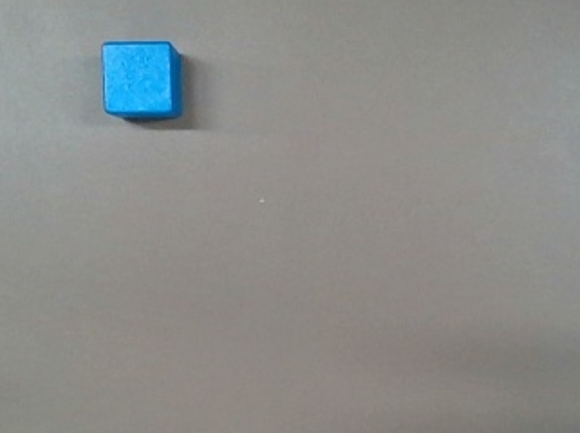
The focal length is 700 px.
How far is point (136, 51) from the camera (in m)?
0.488
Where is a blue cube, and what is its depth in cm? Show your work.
Pixel: (141, 80)
Edges: (103, 80), (181, 80)
Size in pixels = 181 - 103 = 78 px
Real size ≈ 5.5 cm
Distance = focal length * real size / size in pixels = 700 * 5.5 / 78 = 49.4 cm
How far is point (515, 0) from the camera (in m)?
0.533
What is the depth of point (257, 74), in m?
0.542
